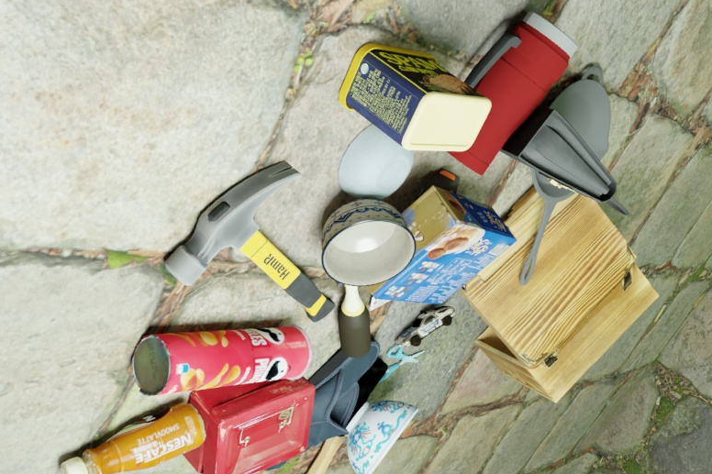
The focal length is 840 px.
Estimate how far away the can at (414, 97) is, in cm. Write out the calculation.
Opposite edges: (353, 56), (474, 142)
Physical size across the view ≈ 16.3 cm
Apparent size = √((474 - 353)² + (142 - 56)²) = 148 px
Depth = focal length × physical size / apparent size = 840 × 16.3 / 148 = 92.5 cm
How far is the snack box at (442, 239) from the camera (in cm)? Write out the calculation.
Opposite edges: (375, 300), (488, 206)
Physical size across the view ≈ 20.0 cm
Apparent size = √((488 - 375)² + (300 - 206)²) = 147 px
Depth = focal length × physical size / apparent size = 840 × 20.0 / 147 = 114.3 cm
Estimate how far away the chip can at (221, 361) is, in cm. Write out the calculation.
Opposite edges: (133, 367), (309, 347)
Physical size across the view ≈ 21.3 cm
Apparent size = √((309 - 133)² + (367 - 347)²) = 177 px
Depth = focal length × physical size / apparent size = 840 × 21.3 / 177 = 101.1 cm
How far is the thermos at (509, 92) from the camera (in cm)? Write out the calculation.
Opposite edges: (554, 26), (451, 155)
Physical size across the view ≈ 20.9 cm
Apparent size = √((554 - 451)² + (155 - 26)²) = 165 px
Depth = focal length × physical size / apparent size = 840 × 20.9 / 165 = 106.4 cm
